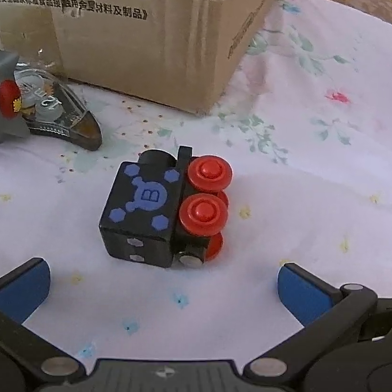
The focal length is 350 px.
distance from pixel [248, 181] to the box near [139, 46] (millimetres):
91
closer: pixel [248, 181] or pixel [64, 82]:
pixel [248, 181]
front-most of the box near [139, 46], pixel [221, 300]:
pixel [221, 300]
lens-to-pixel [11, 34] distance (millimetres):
190
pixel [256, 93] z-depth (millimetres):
222
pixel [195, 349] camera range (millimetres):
134
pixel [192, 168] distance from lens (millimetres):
150
